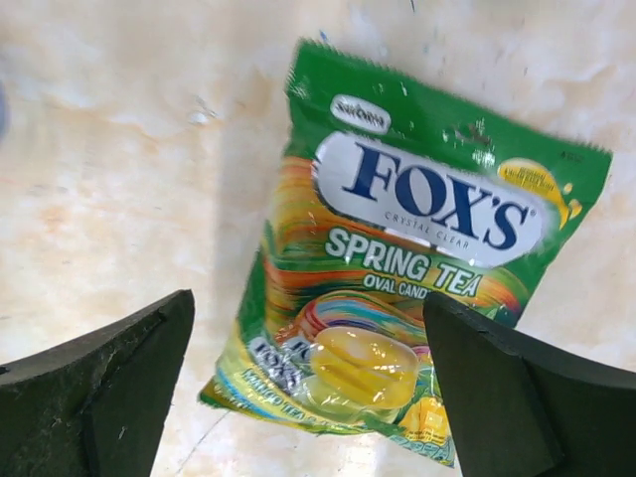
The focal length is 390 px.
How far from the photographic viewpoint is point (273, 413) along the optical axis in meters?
0.174

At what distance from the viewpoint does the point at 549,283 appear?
0.619ft

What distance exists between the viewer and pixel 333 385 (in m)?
0.163

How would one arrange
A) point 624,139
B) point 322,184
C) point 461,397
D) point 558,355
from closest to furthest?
point 558,355, point 461,397, point 322,184, point 624,139

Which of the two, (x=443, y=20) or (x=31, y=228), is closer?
(x=443, y=20)

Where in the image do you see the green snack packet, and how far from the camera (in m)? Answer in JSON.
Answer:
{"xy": [408, 258], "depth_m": 0.155}

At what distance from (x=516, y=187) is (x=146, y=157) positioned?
162 millimetres

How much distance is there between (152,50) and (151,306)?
0.113 m

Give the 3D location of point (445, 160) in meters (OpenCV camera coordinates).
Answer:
(0.051, -0.032, 0.155)

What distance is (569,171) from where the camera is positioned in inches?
6.43

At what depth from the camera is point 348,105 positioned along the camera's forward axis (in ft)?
0.500

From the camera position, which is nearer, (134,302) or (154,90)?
(154,90)

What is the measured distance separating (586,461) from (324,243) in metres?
0.102

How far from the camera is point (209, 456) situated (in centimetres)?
22.2

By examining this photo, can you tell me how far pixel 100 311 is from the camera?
19.9 centimetres

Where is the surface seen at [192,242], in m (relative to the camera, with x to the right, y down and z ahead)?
(-0.060, 0.001, 0.187)

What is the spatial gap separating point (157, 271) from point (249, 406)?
0.079m

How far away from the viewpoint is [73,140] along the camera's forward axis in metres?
0.175
